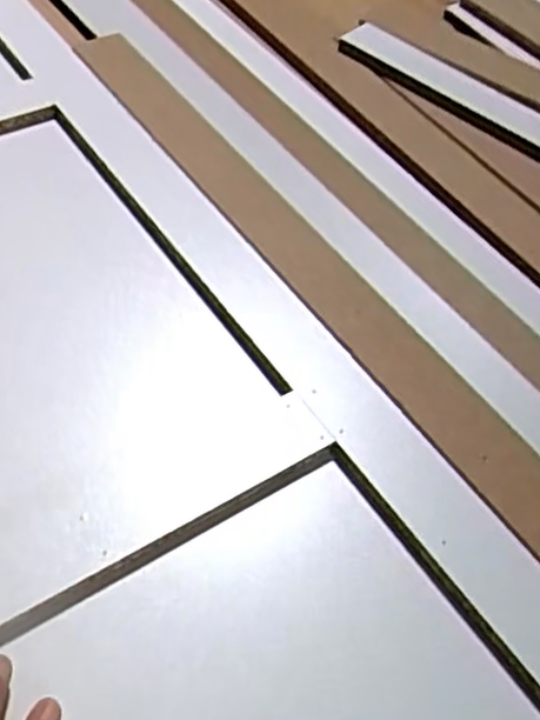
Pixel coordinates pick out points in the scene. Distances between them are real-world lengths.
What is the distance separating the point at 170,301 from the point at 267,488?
0.169m

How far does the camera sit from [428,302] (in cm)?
55.4

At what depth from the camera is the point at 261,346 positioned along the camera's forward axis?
20.75 inches

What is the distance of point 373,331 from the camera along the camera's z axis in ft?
1.770

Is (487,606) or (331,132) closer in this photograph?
(487,606)

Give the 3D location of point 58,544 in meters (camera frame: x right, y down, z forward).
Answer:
(-0.117, 0.101, 0.417)

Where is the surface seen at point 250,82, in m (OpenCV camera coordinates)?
(-0.019, -0.255, 0.721)

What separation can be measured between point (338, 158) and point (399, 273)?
0.138 m

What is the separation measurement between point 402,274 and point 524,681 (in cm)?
28.4

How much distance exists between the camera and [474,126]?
70.9 cm

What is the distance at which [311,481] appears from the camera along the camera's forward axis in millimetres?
471

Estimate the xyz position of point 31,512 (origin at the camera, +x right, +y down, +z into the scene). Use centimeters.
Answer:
(-13.7, 8.8, 43.5)

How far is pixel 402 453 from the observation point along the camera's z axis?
1.557ft

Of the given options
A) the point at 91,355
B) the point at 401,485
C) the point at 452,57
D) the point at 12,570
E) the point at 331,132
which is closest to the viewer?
the point at 12,570

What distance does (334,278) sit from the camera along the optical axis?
0.567 m

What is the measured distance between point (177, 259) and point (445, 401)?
0.220 metres

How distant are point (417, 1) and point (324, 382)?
1.774ft

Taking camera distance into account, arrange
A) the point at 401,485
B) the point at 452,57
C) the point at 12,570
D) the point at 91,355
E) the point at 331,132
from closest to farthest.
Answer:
the point at 12,570 < the point at 401,485 < the point at 91,355 < the point at 331,132 < the point at 452,57

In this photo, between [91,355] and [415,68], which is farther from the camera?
[415,68]

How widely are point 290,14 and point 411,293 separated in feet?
1.445

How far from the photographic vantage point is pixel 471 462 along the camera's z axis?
0.477m

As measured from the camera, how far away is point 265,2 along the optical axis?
0.864m

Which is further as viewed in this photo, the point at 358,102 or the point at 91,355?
the point at 358,102
